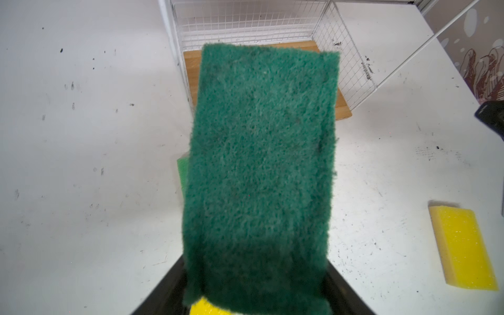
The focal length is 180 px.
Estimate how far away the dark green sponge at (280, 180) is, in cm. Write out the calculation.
True size: about 6.2 cm
Edge pixels: (187, 177), (331, 182)
Apparent size = sqrt((331 - 187)^2 + (182 - 177)^2) = 144 px
Depth = focal length * true size / apparent size = 180 * 6.2 / 144 = 7.8 cm
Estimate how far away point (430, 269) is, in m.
0.289
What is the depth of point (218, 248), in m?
0.074
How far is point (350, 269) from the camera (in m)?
0.269
